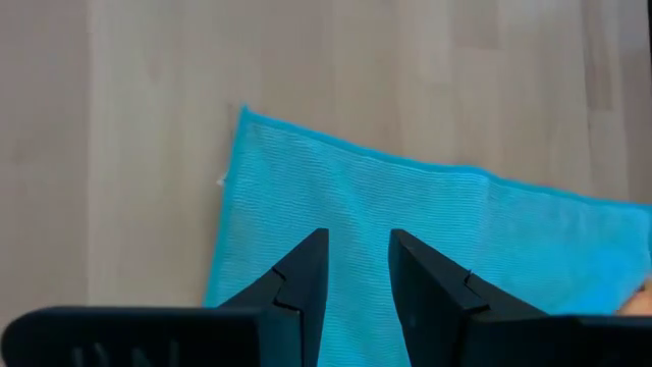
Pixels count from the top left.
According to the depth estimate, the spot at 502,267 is ten inches from the camera.
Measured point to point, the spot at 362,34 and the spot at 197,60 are four inches apart.
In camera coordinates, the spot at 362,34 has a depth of nine inches.
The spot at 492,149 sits ten inches from the camera.
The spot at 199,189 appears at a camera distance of eight inches.
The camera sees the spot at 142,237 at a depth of seven inches.
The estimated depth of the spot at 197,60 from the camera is eight inches.
